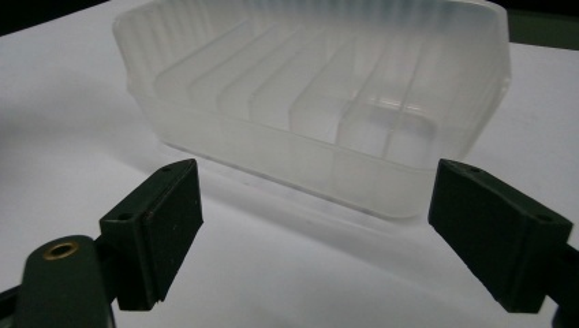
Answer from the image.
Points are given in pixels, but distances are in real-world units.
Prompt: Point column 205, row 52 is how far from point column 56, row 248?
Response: roughly 7.9 inches

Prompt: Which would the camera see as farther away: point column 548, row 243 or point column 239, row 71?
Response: I'd go with point column 239, row 71.

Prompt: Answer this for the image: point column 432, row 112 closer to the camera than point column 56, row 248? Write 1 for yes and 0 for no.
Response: 0

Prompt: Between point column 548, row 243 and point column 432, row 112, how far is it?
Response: About 8.1 inches apart.

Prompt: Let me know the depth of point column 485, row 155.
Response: Around 8.8 inches.

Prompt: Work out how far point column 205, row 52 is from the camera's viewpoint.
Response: Roughly 9.1 inches.

